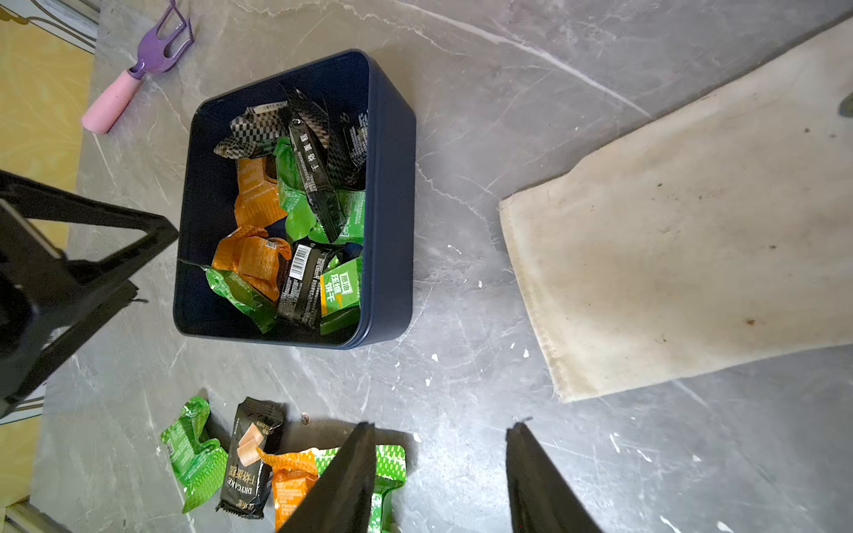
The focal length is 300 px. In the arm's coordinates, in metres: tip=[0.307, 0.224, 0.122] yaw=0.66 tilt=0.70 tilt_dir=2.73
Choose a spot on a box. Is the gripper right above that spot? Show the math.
Box: pixel (392, 207)
Spot straight below the gripper: (500, 372)
Offset right in the image ≈ -0.066 m
Offset up in the image ≈ 0.104 m
Image right, in the arm's axes = (cos(yaw), sin(yaw)) = (cos(0.66), sin(0.66)) = (0.790, 0.613)
Image up, in the arm's axes = (-sin(yaw), cos(yaw)) = (-0.613, 0.790)
Move = offset right × image right + offset up × image up = -0.066 × (0.790, 0.613) + 0.104 × (-0.613, 0.790) = (-0.116, 0.042) m
New position = tip + move = (0.307, 0.224) + (-0.116, 0.042) = (0.191, 0.266) m
Distance to move = √((-0.116)² + 0.042²) = 0.123 m
Lined up (within 0.02 m)? 0.123 ≥ 0.02, so no
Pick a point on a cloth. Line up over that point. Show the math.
Cloth: pixel (691, 232)
Spot straight below the gripper: (500, 372)
Offset right in the image ≈ 0.108 m
Offset up in the image ≈ 0.079 m
Image right, in the arm's axes = (cos(yaw), sin(yaw)) = (cos(0.66), sin(0.66)) = (0.790, 0.613)
Image up, in the arm's axes = (-sin(yaw), cos(yaw)) = (-0.613, 0.790)
Move = offset right × image right + offset up × image up = 0.108 × (0.790, 0.613) + 0.079 × (-0.613, 0.790) = (0.037, 0.129) m
New position = tip + move = (0.307, 0.224) + (0.037, 0.129) = (0.344, 0.353) m
Distance to move = √(0.037² + 0.129²) = 0.134 m
Lined up before the move (within 0.02 m)? 0.134 ≥ 0.02, so no
